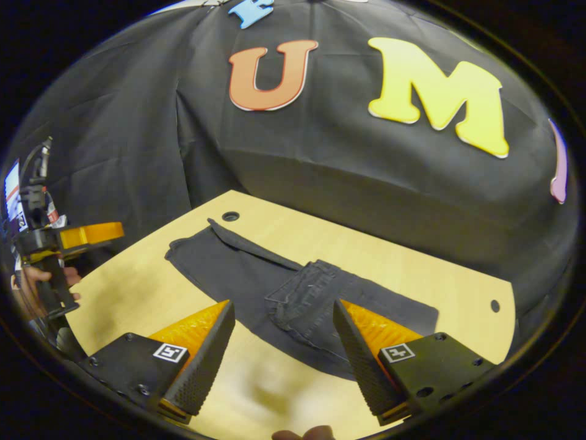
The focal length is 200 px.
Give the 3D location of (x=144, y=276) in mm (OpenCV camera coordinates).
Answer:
(-343, 147, 341)

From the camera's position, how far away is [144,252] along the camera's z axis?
0.408m

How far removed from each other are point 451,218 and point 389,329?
477mm

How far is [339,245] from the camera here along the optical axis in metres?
0.482

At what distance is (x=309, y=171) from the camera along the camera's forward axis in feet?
1.864

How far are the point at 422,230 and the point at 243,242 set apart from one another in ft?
1.561

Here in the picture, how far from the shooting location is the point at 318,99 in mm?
442

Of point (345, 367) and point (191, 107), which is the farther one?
point (191, 107)

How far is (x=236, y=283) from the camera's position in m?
0.355

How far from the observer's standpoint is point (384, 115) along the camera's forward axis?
1.246 ft

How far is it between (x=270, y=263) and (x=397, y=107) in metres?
0.517

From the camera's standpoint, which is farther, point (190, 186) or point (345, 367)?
point (190, 186)

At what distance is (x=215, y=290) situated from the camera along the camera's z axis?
1.105 ft

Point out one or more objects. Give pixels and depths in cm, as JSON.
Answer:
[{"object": "cuffs", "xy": [186, 247], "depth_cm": 42.8}, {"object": "wooden table", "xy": [149, 294], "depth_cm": 30.4}, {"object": "back pocket", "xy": [314, 294], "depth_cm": 32.7}]

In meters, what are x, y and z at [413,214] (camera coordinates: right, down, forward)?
(0.324, -0.018, 0.454)

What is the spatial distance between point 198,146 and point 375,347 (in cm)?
88.7

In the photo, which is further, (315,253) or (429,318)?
(315,253)

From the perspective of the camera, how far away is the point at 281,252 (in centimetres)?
45.0
